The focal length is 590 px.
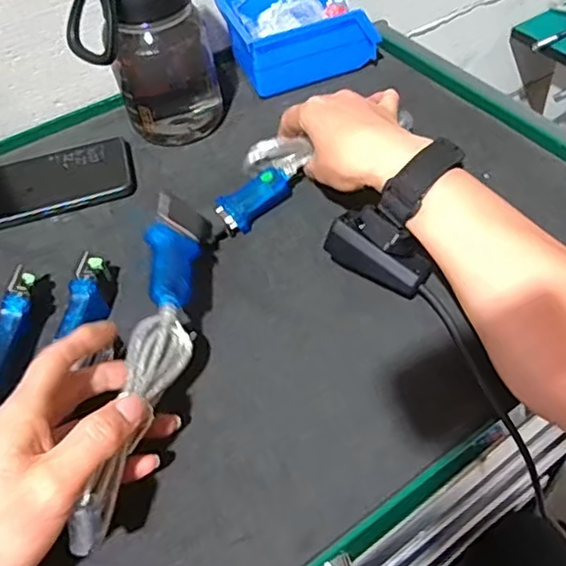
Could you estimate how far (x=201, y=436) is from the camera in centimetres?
37.2

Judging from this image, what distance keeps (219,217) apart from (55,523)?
256 mm

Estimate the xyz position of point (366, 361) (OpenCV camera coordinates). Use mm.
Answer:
(55, 51, 390)

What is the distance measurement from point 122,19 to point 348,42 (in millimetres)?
220

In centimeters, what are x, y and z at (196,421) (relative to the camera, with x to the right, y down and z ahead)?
(-5.3, 8.5, 37.9)

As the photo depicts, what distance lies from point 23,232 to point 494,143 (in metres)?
0.407

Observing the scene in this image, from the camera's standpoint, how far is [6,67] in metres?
0.531

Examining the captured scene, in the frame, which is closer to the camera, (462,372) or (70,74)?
(462,372)

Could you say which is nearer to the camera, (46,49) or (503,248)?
(503,248)

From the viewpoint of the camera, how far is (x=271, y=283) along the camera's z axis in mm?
443

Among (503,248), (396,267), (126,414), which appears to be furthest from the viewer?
(396,267)

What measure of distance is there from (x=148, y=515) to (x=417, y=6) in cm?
67.7

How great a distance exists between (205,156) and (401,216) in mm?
234

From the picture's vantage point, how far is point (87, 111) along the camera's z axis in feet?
1.950

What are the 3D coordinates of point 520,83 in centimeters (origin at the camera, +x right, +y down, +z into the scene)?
(41.1, -34.4, 98.3)

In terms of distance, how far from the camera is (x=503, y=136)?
510 mm

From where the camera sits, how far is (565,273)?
1.090ft

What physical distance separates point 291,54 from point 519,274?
34.1 cm

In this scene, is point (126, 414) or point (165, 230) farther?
point (165, 230)

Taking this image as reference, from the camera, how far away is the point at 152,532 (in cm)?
34.1

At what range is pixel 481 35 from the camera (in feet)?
2.781

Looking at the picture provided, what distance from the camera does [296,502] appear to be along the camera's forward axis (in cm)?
34.1

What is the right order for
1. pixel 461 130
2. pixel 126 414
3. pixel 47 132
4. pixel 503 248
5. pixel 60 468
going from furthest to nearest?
pixel 47 132 → pixel 461 130 → pixel 503 248 → pixel 126 414 → pixel 60 468
